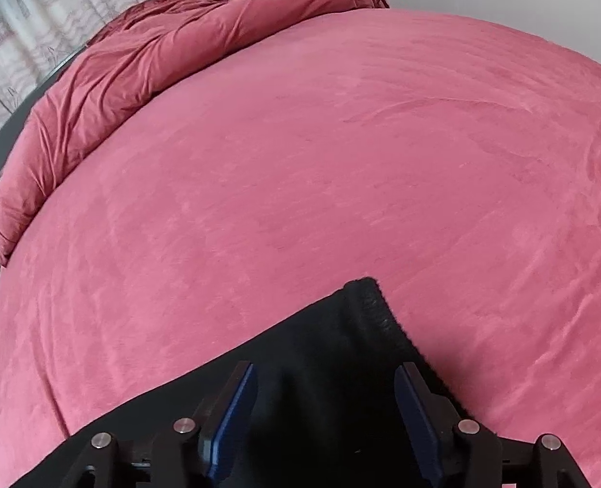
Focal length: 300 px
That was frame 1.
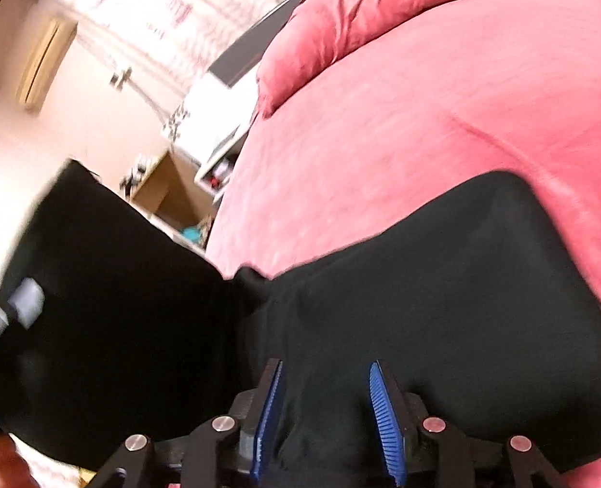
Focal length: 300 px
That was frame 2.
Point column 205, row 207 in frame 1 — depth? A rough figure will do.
Around 288 mm
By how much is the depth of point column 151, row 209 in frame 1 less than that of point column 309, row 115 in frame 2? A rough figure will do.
339 mm
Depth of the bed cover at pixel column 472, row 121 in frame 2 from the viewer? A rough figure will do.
Around 258 mm
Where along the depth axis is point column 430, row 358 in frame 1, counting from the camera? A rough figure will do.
Around 147 mm
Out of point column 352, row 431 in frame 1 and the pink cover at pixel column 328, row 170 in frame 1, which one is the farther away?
The pink cover at pixel column 328, row 170 in frame 1
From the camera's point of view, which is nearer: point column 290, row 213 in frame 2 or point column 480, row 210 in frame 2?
Point column 480, row 210 in frame 2
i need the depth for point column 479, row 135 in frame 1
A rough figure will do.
Around 239 mm
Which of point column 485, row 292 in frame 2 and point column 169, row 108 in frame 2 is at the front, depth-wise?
Point column 485, row 292 in frame 2
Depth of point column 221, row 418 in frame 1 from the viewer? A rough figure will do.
Around 73 mm
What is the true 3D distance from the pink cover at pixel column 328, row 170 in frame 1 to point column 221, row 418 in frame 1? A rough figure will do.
Around 226 mm
